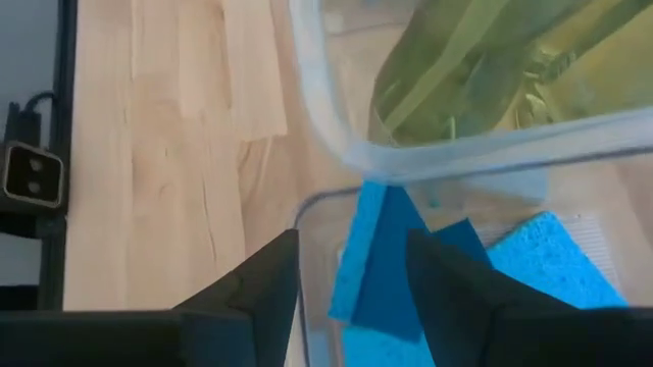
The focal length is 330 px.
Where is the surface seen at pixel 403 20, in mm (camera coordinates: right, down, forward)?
(74, -153, 305)

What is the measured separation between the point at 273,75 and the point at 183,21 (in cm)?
11.4

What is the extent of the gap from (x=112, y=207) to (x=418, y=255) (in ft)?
0.91

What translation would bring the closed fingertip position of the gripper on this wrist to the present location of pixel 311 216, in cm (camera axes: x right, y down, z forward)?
(-2.0, 0.6, 15.4)

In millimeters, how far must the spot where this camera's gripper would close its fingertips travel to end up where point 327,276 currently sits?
150

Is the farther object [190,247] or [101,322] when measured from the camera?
[190,247]

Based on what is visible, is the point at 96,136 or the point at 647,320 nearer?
the point at 647,320

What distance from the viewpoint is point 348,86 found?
291 millimetres

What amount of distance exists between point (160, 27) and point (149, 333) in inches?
14.36

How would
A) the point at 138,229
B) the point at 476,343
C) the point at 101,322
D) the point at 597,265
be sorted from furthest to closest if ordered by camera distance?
the point at 138,229, the point at 597,265, the point at 476,343, the point at 101,322

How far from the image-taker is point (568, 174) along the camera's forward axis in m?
0.25

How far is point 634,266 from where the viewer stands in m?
0.23

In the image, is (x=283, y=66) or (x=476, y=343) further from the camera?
(x=283, y=66)

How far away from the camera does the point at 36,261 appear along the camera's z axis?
0.882 ft

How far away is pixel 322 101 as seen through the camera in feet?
0.40

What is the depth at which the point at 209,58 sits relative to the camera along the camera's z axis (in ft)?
1.01

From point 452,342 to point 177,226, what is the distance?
0.800 feet

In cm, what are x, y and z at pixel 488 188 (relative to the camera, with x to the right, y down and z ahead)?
(12.8, 0.2, 25.7)

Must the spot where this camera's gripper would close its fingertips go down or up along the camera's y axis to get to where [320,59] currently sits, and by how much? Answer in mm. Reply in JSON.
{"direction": "up", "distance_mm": 67}

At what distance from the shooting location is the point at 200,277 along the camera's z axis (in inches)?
10.12

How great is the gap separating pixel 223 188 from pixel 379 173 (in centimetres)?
18.9

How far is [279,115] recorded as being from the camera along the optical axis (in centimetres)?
28.8

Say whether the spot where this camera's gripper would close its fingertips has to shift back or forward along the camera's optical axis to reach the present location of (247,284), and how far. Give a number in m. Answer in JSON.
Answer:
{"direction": "back", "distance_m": 0.043}

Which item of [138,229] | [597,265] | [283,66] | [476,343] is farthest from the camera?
[283,66]

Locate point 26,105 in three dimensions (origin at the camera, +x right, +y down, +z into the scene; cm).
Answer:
(-25.4, -6.9, 27.9)

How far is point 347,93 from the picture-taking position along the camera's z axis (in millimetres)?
289

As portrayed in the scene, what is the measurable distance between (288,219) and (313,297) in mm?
62
